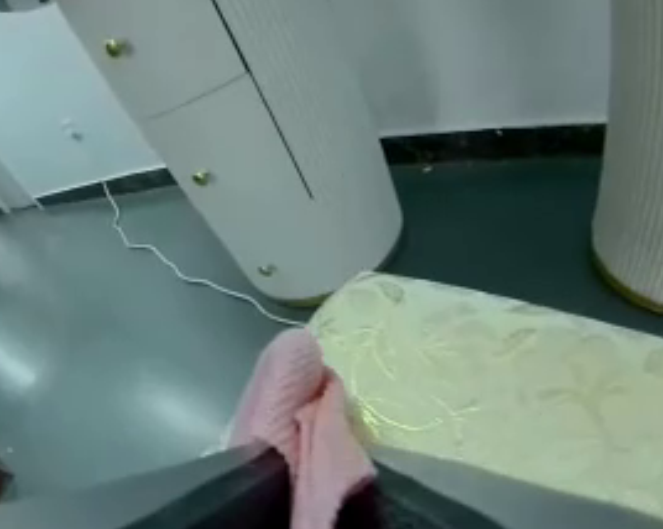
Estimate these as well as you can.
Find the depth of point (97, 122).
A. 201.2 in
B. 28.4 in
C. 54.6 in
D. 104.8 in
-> C
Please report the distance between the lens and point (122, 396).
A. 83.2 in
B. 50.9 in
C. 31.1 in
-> C
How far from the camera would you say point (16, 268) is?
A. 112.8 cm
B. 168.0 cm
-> B
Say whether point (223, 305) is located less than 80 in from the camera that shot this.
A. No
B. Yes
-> B
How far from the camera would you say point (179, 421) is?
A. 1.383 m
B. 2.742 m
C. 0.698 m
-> C
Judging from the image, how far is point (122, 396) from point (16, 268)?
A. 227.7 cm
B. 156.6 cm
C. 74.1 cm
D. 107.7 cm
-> B
